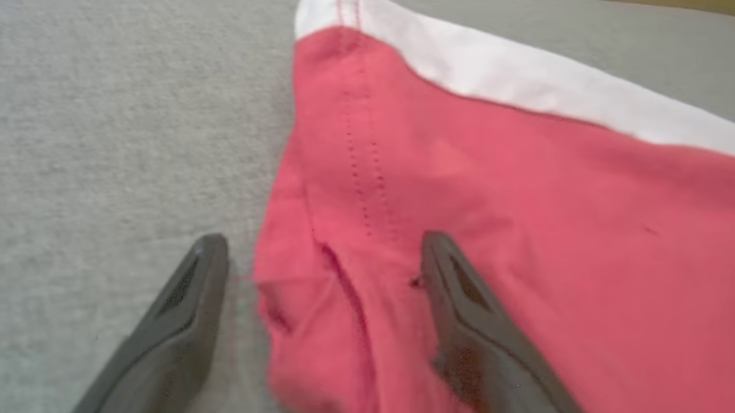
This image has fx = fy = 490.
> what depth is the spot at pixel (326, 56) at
Along the camera's viewing axis, the spot at pixel (326, 56) is 5.3 in out.
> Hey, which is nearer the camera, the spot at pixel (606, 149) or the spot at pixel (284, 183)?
Of the spot at pixel (284, 183) and the spot at pixel (606, 149), the one nearer the lens is the spot at pixel (284, 183).
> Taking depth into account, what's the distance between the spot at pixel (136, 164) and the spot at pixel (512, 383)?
Taking depth into account, the spot at pixel (136, 164) and the spot at pixel (512, 383) are 3.5 in apart.
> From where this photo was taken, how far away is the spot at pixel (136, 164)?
The spot at pixel (136, 164) lies at roughly 4.2 in from the camera.
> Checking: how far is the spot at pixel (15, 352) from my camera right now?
The spot at pixel (15, 352) lies at roughly 2.9 in from the camera.
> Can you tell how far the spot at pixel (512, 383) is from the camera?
The spot at pixel (512, 383) sits 2.9 in from the camera.
